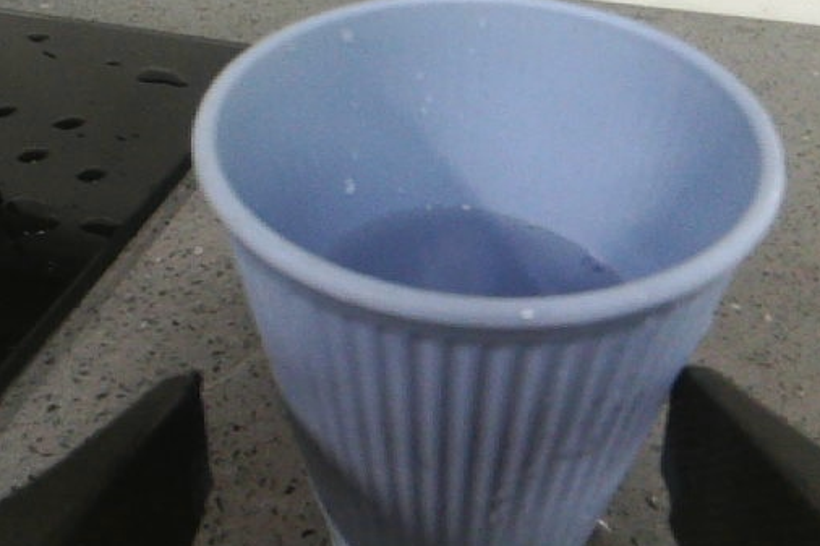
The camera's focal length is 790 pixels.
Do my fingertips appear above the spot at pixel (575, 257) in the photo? no
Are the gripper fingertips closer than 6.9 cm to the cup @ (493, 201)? yes
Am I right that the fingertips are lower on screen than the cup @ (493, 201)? yes
